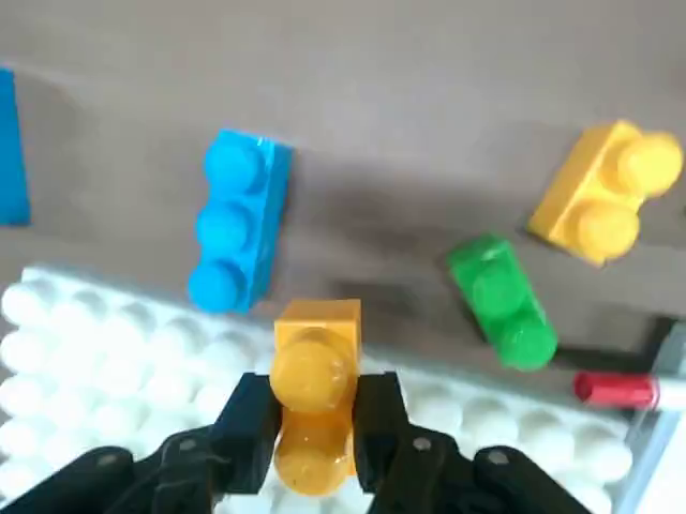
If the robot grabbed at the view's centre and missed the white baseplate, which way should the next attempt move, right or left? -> left
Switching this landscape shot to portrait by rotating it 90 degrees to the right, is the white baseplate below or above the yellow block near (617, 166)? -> above
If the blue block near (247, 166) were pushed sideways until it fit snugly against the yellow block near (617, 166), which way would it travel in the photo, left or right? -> right
